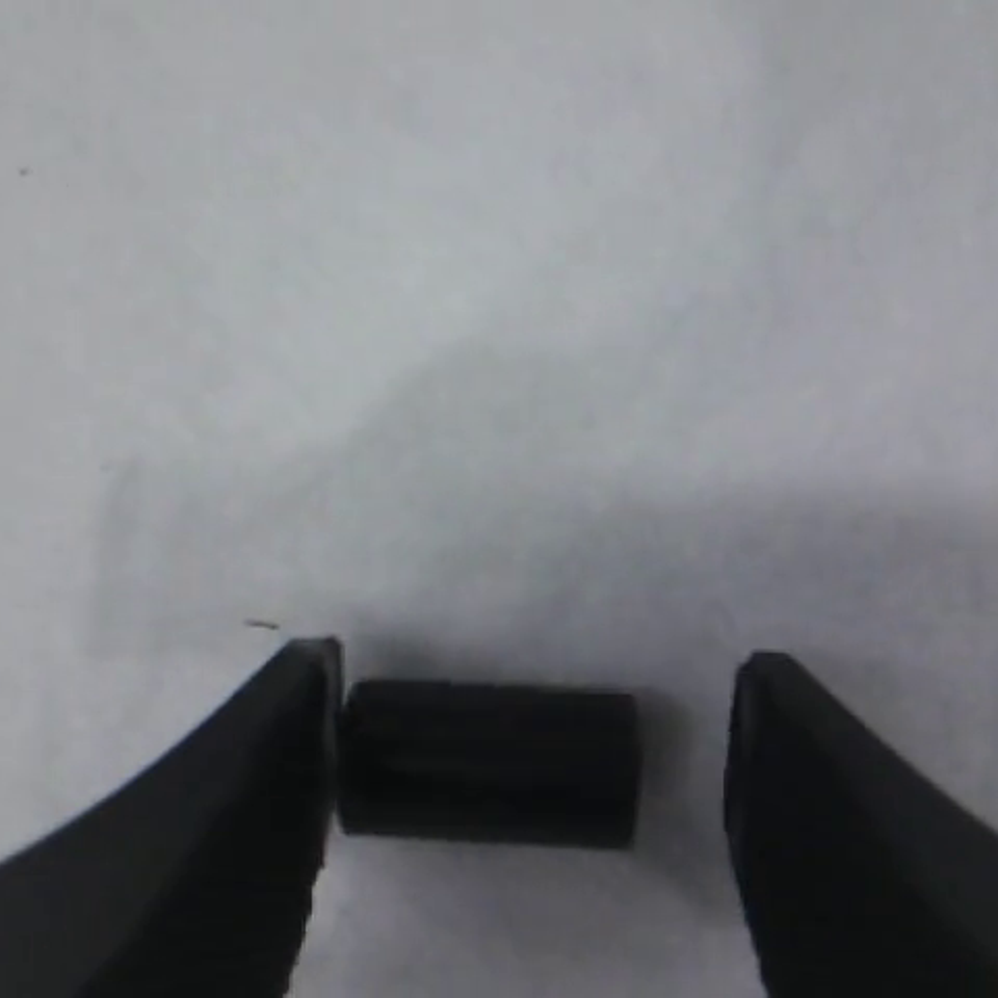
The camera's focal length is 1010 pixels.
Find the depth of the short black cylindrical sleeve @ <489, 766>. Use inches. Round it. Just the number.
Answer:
4
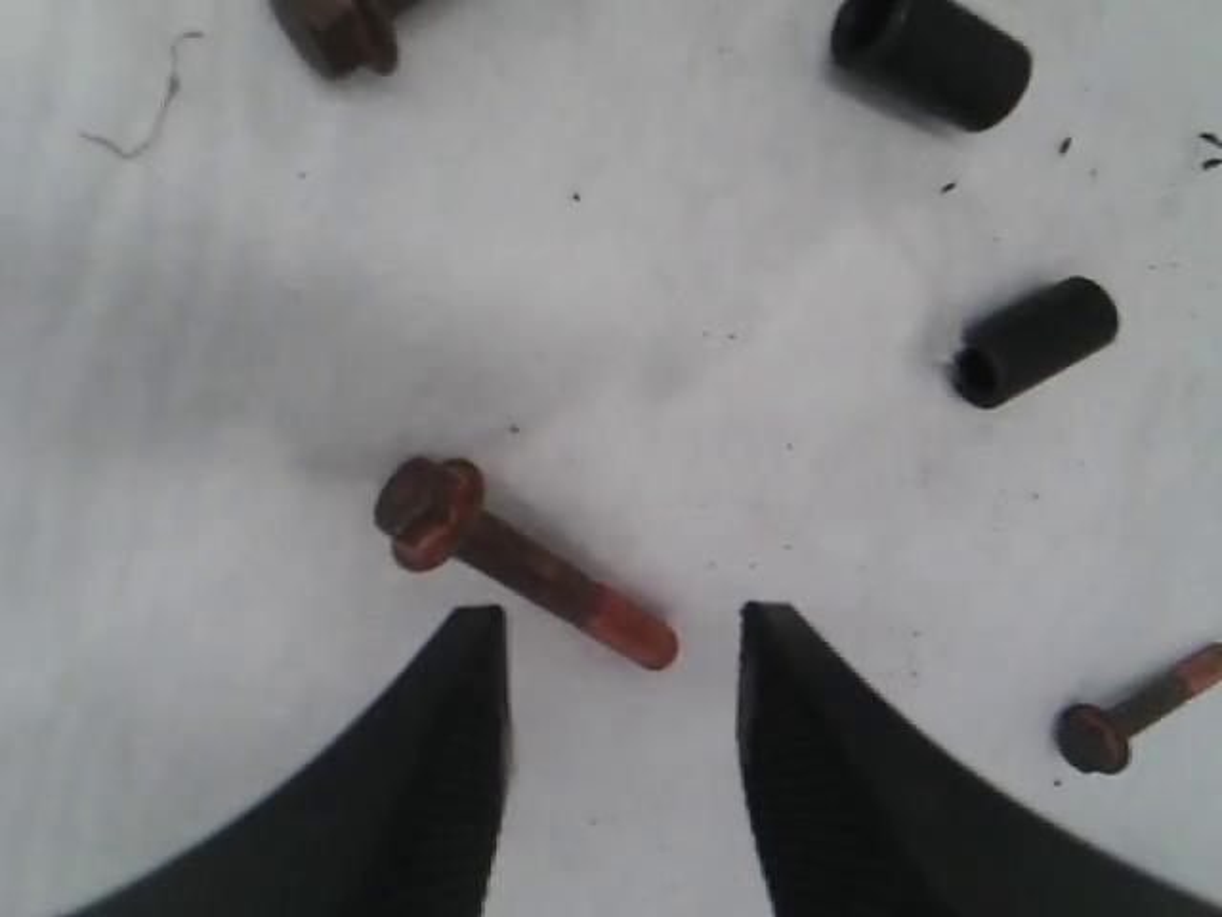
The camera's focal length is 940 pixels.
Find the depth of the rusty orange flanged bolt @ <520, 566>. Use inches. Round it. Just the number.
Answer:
7
